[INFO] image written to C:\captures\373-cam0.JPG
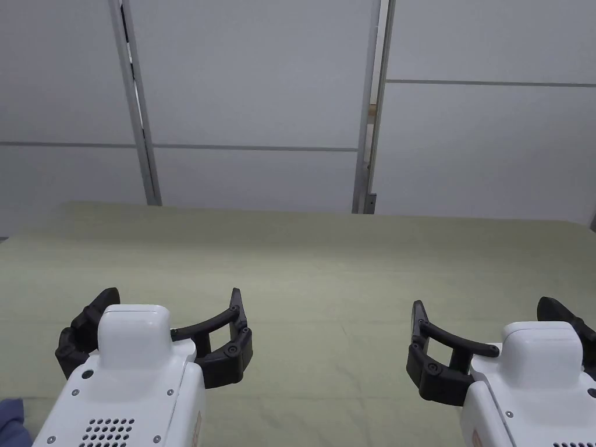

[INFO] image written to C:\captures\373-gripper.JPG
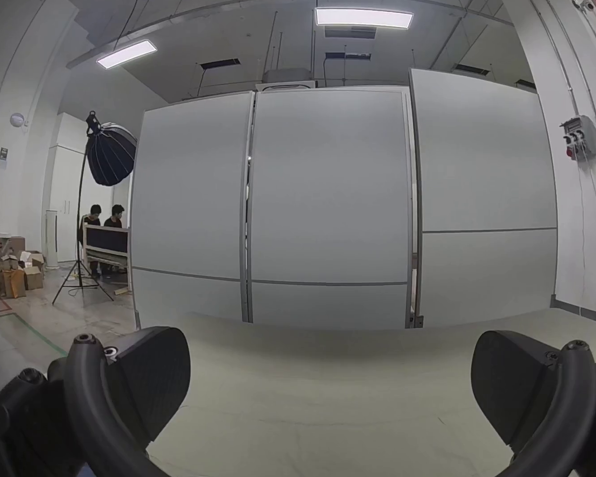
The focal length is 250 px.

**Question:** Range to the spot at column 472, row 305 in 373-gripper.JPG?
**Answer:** 4.2 ft

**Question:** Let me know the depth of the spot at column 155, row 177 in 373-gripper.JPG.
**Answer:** 5.3 ft

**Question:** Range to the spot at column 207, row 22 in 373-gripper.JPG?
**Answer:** 13.6 ft

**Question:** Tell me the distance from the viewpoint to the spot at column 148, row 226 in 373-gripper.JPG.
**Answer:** 5.3 ft

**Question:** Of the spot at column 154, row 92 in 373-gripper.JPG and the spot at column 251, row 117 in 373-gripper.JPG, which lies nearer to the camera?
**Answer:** The spot at column 251, row 117 in 373-gripper.JPG

